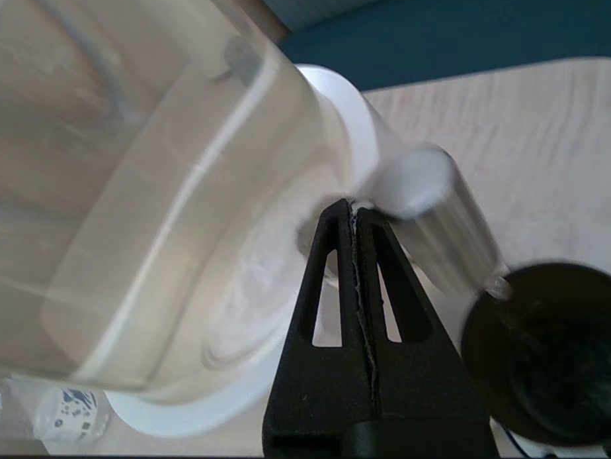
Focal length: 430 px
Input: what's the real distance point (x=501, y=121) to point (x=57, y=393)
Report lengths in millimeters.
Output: I get 639mm.
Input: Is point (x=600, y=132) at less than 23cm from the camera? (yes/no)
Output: No
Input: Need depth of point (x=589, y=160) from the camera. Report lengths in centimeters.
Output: Maybe 35.7cm.
